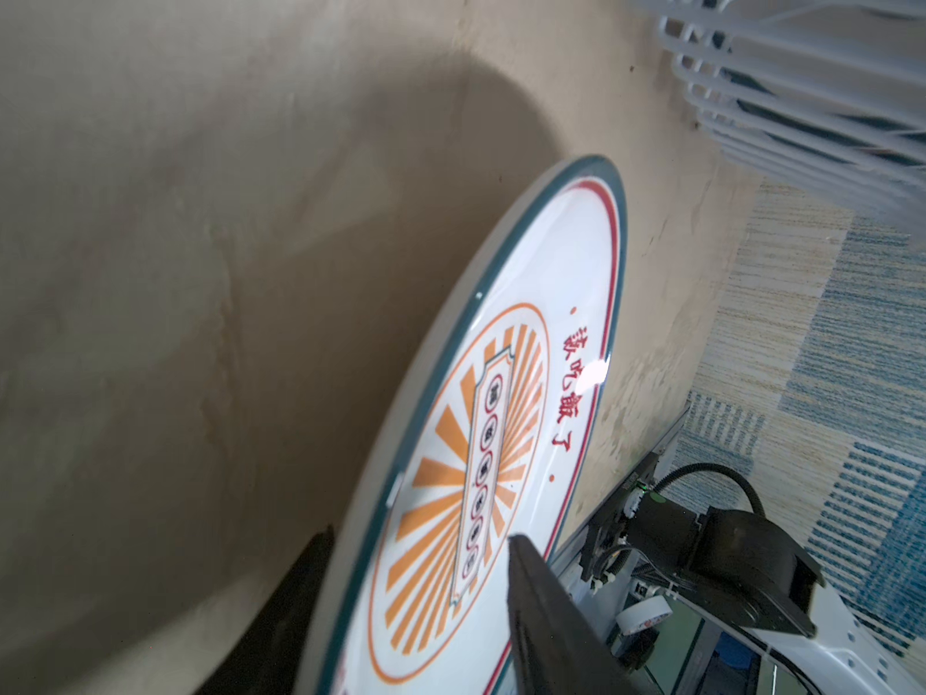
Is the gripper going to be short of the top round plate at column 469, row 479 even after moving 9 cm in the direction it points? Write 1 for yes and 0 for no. 0
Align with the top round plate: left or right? Right
